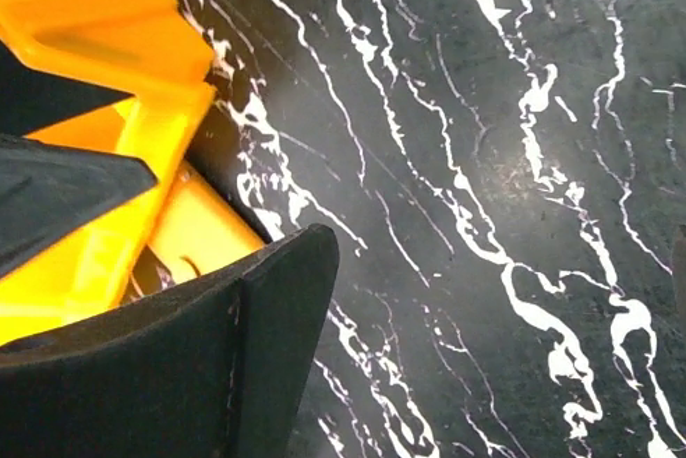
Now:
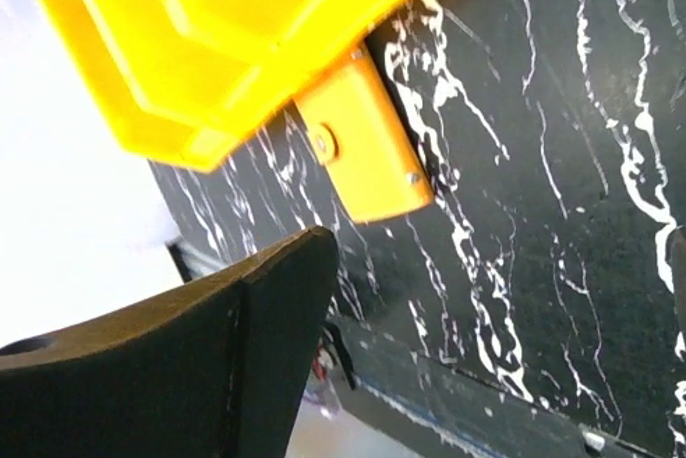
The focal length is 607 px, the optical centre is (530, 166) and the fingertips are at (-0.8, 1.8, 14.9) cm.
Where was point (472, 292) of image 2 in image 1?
[372, 387]
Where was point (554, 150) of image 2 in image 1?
[400, 228]
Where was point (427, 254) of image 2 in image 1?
[323, 364]
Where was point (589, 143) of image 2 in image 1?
[426, 213]
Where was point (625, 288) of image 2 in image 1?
[494, 334]
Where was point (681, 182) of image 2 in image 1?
[505, 224]
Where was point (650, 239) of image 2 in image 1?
[498, 282]
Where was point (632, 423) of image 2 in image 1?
out of view
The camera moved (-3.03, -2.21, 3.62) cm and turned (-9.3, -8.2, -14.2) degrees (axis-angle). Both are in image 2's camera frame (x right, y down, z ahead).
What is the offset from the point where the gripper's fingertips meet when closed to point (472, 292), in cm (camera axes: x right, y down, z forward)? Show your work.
In image 1: (372, 387)
Lens distortion: small
Corrected for the turn = (372, 387) rotated by (9.3, 8.2, 14.2) degrees = (432, 245)
Disparity in y = 245 − 292 = -47 px
Pixels from centre = 245 − 166 = 79 px
Depth = (focal length × move down − pixels from centre × move ahead) / disparity = (607 × (-2.21) − 79 × 3.62) / (-47) = (-1341.47 − 285.98) / (-47) = -1627.45 / (-47) = 34.6 cm
Right of the camera = (x − centre x) × depth / focal length = (472 − 530) × 34.6 / 607 = -3.3 cm
Down from the camera = (y − centre y) × depth / focal length = (292 − 166) × 34.6 / 607 = 7.2 cm
From the fingertips = (right, down, depth) − fingertips = (-3.3, 7.2, 34.6) − (-0.8, 1.8, 14.9) = (-2.5, 5.4, 19.7) cm
Would closing now pinch that exact spot? no
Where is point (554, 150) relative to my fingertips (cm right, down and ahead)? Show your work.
In image 1: (400, 228)
Lens distortion: small
Corrected for the turn = (400, 228) rotated by (9.3, 8.2, 14.2) degrees = (489, 107)
Disparity in x = 489 − 554 = -65 px
Pixels from centre = 489 − 530 = -41 px
Depth = (focal length × move right − pixels from centre × move ahead) / disparity = (607 × (-3.03) − (-41) × 3.62) / (-65) = (-1839.21 − (-148.42)) / (-65) = -1690.79 / (-65) = 26.0 cm
Right of the camera = (x − centre x) × depth / focal length = (554 − 530) × 26.0 / 607 = 1.0 cm
Down from the camera = (y − centre y) × depth / focal length = (150 − 166) × 26.0 / 607 = -0.7 cm
From the fingertips = (right, down, depth) − fingertips = (1.0, -0.7, 26.0) − (-0.8, 1.8, 14.9) = (1.8, -2.5, 11.1) cm
Would closing now pinch that exact spot? no
